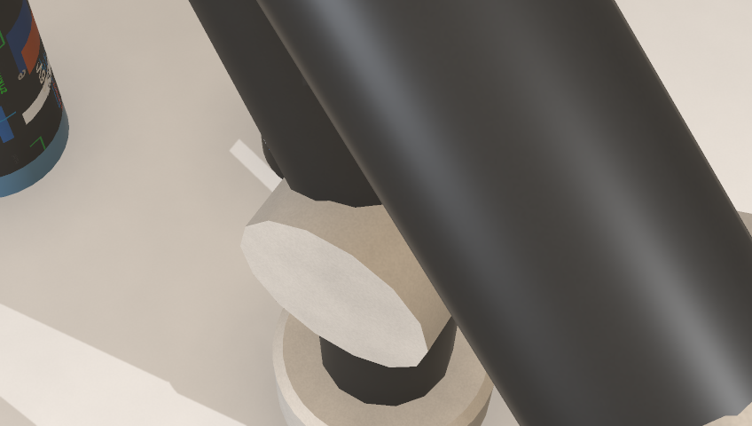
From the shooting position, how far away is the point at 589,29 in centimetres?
18.1

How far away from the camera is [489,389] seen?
44.8cm

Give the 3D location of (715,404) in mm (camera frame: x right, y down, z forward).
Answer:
(52, 29, 183)

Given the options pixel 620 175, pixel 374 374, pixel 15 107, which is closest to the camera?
pixel 620 175

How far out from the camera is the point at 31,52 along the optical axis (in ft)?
1.580

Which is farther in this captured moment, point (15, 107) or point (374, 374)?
point (15, 107)

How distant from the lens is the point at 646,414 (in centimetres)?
18.4

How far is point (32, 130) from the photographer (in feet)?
1.656

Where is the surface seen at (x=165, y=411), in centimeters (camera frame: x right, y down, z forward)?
(-8.4, 7.9, 47.5)

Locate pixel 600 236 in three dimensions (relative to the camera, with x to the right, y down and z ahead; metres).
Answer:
(0.034, 0.004, 0.180)

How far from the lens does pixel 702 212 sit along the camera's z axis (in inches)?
7.34

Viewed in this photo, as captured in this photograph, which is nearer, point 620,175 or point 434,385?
point 620,175

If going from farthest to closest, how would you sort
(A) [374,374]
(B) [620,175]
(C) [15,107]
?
1. (C) [15,107]
2. (A) [374,374]
3. (B) [620,175]

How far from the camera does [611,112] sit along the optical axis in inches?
7.11

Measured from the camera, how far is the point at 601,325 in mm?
182

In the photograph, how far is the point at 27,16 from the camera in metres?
0.473

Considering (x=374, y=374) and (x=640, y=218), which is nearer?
(x=640, y=218)

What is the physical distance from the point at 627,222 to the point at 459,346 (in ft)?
0.913

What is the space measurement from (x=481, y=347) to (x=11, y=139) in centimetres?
34.9

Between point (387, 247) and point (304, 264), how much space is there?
0.098 feet

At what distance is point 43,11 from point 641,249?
0.460 m

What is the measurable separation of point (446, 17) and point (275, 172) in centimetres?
36.3

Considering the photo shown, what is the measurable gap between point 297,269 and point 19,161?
0.683 feet
